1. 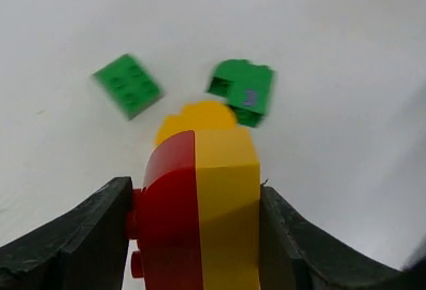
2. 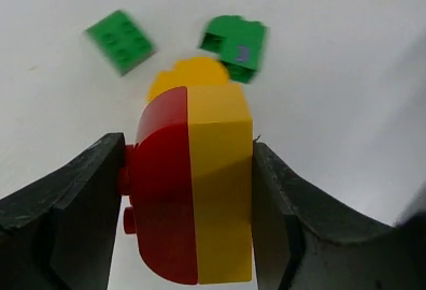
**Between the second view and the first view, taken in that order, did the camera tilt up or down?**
up

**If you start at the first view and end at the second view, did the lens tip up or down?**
down

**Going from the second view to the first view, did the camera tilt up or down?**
up

